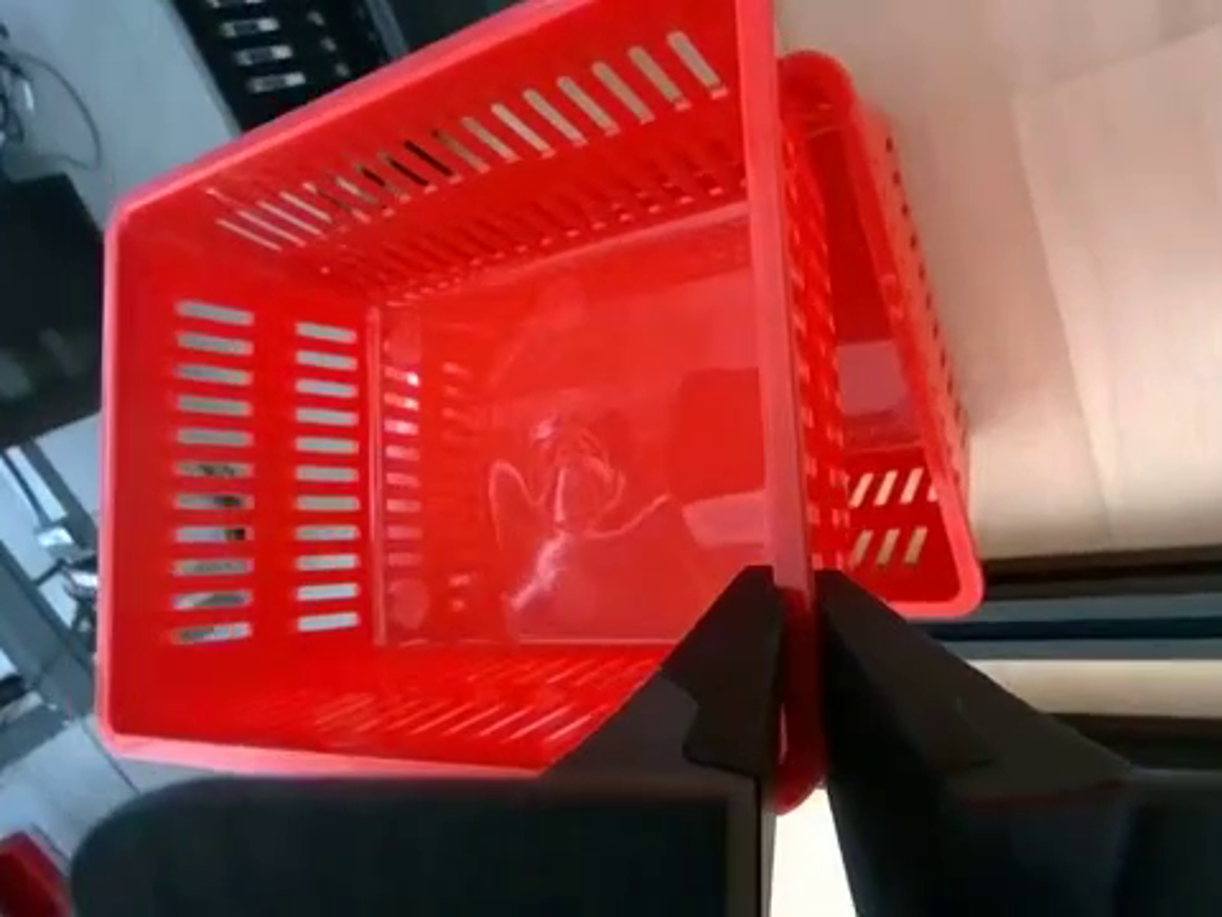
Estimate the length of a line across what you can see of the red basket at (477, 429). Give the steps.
Real span ≈ 17.0 cm
Edge pixels: (108, 389), (937, 403)
Span in pixels = √((937 - 108)² + (403 - 389)²) = 829 px
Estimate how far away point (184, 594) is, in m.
0.176
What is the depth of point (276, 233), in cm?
17.8
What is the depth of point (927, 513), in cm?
17.7
